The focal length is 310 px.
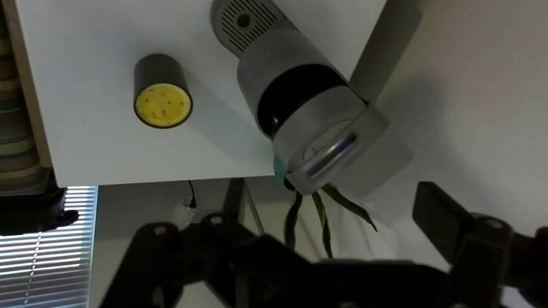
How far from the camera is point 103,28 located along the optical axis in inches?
19.57

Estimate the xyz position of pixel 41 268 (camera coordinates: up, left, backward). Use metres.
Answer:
(-0.357, 0.733, -0.992)

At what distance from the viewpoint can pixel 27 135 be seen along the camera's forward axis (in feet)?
2.061

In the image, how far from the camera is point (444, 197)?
0.449ft

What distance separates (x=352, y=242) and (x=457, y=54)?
632 mm

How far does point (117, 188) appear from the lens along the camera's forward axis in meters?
1.200

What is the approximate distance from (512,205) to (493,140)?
0.137 meters

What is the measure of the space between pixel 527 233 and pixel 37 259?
4.327 feet

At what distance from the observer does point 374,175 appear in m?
0.464

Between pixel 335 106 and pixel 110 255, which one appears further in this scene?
pixel 110 255

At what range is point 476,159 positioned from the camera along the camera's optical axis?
0.693m

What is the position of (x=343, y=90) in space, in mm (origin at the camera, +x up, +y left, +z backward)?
(65, -69, -312)

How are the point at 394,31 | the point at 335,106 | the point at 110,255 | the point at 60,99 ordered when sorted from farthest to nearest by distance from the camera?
1. the point at 110,255
2. the point at 394,31
3. the point at 60,99
4. the point at 335,106

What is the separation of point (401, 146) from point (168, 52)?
1.374 feet

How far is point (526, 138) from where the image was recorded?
0.608 meters

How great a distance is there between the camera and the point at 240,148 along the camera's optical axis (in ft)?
2.545

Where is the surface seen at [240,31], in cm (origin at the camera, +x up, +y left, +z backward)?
(21.5, 5.7, -54.6)

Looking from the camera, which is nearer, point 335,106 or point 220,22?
point 335,106

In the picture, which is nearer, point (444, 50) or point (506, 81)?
point (506, 81)

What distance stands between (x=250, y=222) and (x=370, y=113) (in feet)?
2.362

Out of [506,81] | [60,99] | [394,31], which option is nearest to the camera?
[60,99]

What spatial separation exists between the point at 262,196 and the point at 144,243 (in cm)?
101.6

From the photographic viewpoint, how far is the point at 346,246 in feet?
3.507
